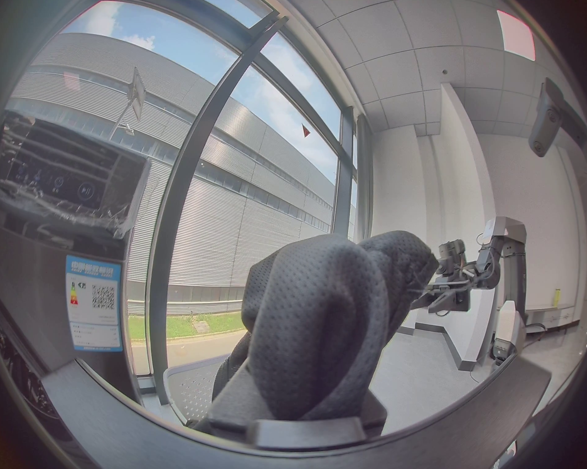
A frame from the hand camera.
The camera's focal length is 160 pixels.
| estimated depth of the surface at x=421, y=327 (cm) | 137.9 |
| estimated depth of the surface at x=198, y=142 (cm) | 49.6 |
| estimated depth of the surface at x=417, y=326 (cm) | 141.0 |
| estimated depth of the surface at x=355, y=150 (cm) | 192.7 |
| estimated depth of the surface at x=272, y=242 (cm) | 95.7 |
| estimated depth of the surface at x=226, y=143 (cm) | 68.7 |
